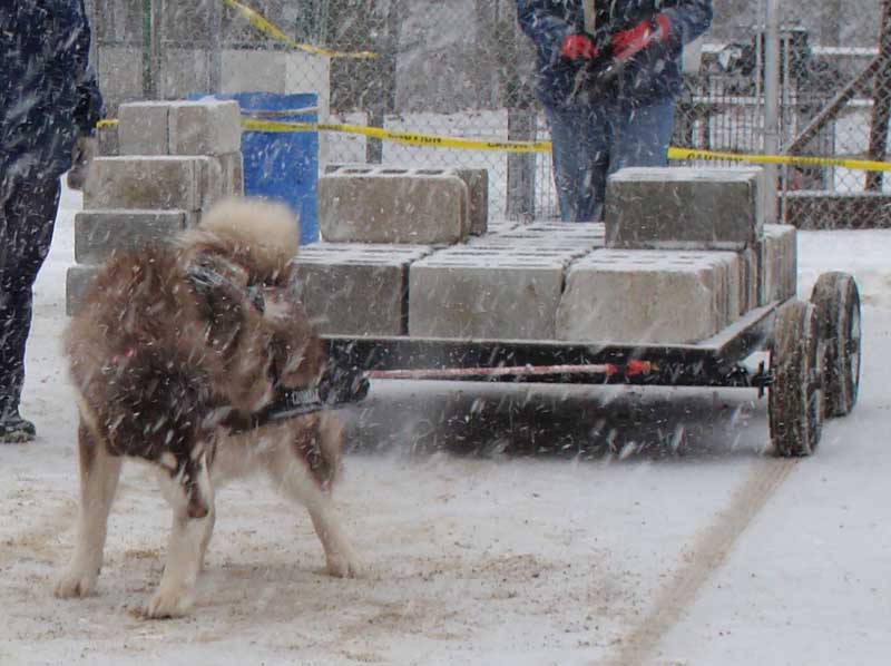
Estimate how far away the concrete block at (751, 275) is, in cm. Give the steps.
Edges: (749, 246), (751, 309)
True span ≈ 25.7 cm
Span in the image = √((751 − 749)² + (309 − 246)²) = 63 px
Focal length ≈ 3410 px
Depth = focal length × true span ÷ span in the image = 3410 × 25.7 ÷ 63 = 1391.1 cm
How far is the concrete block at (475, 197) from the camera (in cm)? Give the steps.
Edges: (469, 167), (485, 233)
True span ≈ 29.7 cm
Span in the image = √((485 − 469)² + (233 − 167)²) = 68 px
Depth = focal length × true span ÷ span in the image = 3410 × 29.7 ÷ 68 = 1489.4 cm
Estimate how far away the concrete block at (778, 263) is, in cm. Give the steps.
Edges: (780, 224), (780, 302)
True span ≈ 34.7 cm
Span in the image = 302 − 224 = 78 px
Depth = focal length × true span ÷ span in the image = 3410 × 34.7 ÷ 78 = 1517.0 cm
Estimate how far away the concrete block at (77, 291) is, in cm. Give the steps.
Edges: (95, 265), (67, 315)
True span ≈ 31.2 cm
Span in the image = √((95 − 67)² + (315 − 265)²) = 57 px
Depth = focal length × true span ÷ span in the image = 3410 × 31.2 ÷ 57 = 1866.5 cm
